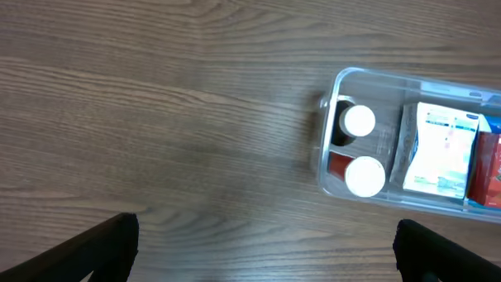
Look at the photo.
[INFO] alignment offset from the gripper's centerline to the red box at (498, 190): Right 27.3 centimeters, down 12.4 centimeters
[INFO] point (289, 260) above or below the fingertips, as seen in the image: Below
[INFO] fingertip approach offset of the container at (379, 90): 28.9 centimeters
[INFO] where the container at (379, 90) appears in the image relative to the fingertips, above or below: Above
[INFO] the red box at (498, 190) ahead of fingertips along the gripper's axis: 18.0 centimeters
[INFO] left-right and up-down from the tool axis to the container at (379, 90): Right 15.7 centimeters, down 3.7 centimeters
